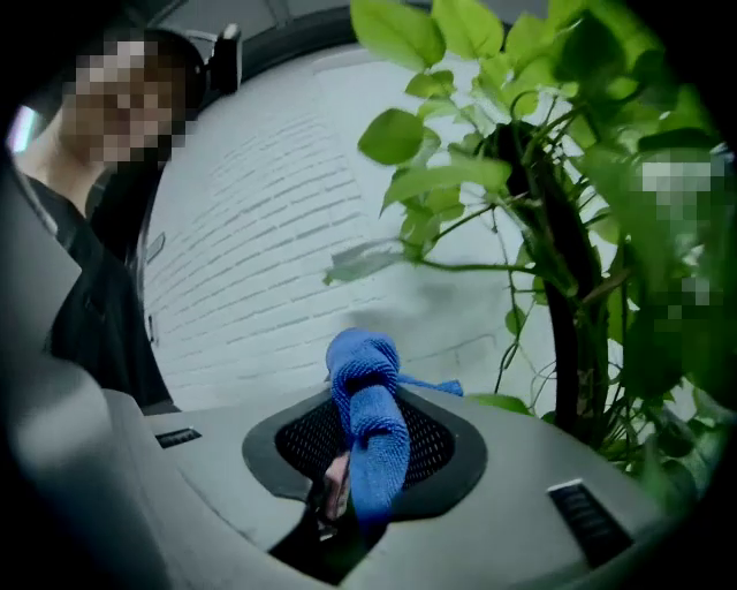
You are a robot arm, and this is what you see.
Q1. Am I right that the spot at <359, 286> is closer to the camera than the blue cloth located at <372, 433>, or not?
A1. No.

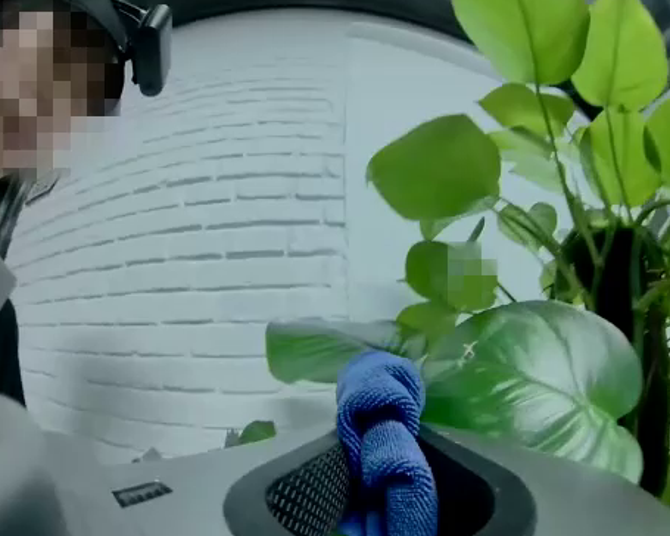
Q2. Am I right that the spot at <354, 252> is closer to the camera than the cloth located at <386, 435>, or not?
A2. No.

